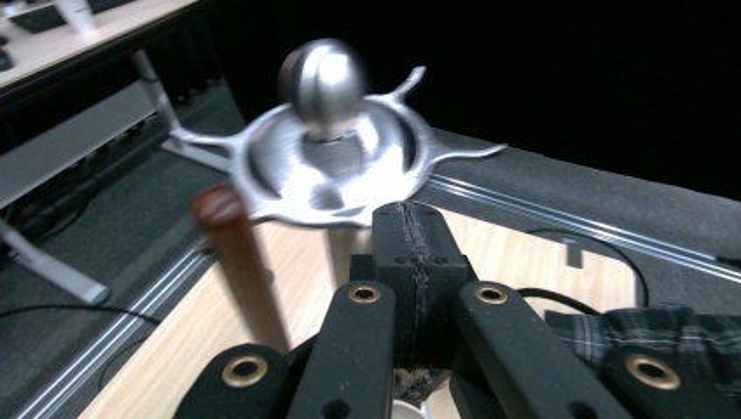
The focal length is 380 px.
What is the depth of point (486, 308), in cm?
6.7
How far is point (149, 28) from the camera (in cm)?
110.9
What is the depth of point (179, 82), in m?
2.171
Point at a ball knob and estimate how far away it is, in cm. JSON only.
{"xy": [322, 82], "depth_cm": 12.7}
